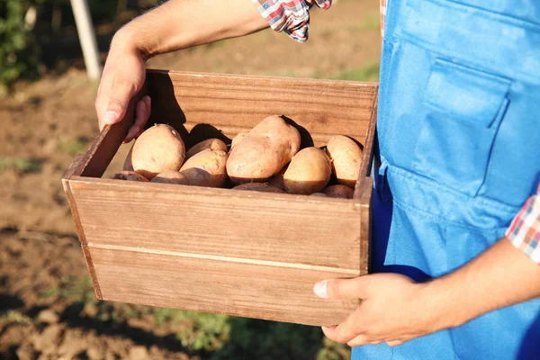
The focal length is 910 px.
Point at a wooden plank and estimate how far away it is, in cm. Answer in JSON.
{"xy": [221, 221], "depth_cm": 111.7}
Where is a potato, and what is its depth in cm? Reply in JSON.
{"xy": [263, 151], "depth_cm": 126.6}
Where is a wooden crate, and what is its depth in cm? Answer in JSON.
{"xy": [228, 221], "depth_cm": 111.5}
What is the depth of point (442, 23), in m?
1.07
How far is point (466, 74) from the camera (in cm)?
107.2
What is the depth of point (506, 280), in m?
1.00
